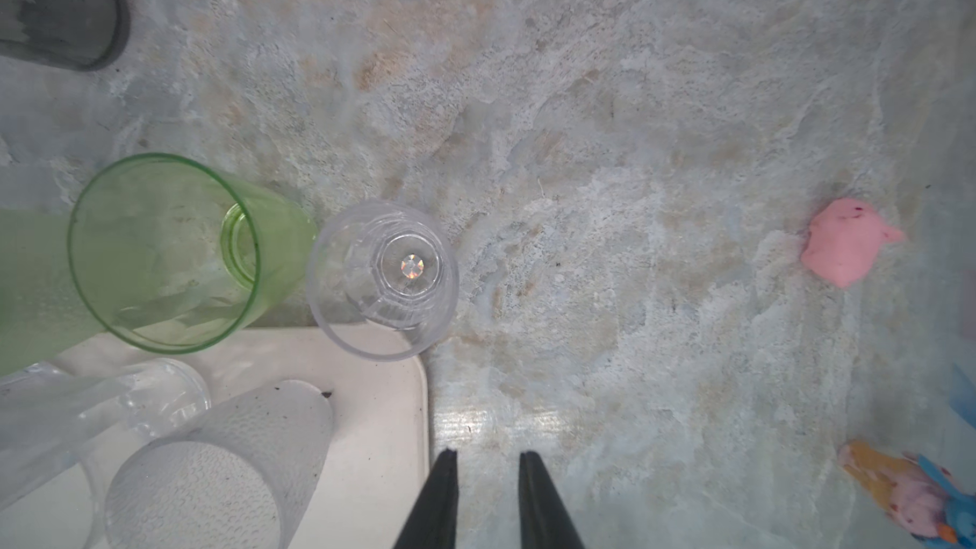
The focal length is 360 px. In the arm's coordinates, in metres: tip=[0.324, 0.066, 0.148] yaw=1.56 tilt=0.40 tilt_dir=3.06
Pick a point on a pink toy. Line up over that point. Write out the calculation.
Pink toy: at (842, 248)
Where the gripper would land: (479, 333)
Gap right in the image ~ 0.208 m
Gap up in the image ~ 0.051 m
Image right, in the arm's axes = (cos(yaw), sin(yaw)) = (cos(1.56), sin(1.56)) = (0.011, 1.000)
Image up, in the arm's axes = (-sin(yaw), cos(yaw)) = (-1.000, 0.011)
Move = gap right * image right + gap up * image up = 0.208 * (0.011, 1.000) + 0.051 * (-1.000, 0.011) = (-0.049, 0.209) m
New position = tip + move = (0.324, 0.066) + (-0.049, 0.209) = (0.275, 0.275) m
Length of the move = sqrt((-0.049)**2 + 0.209**2) = 0.215 m
Lined up already (within 0.02 m)? 0.215 >= 0.02, so no
